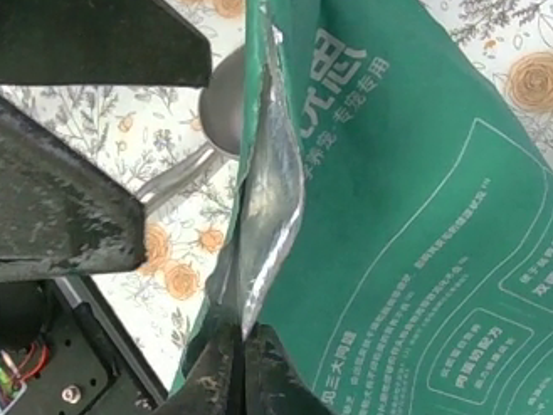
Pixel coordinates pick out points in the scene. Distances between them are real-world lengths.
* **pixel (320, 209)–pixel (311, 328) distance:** 0.03 m
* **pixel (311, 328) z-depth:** 0.17 m
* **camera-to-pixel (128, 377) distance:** 0.55 m
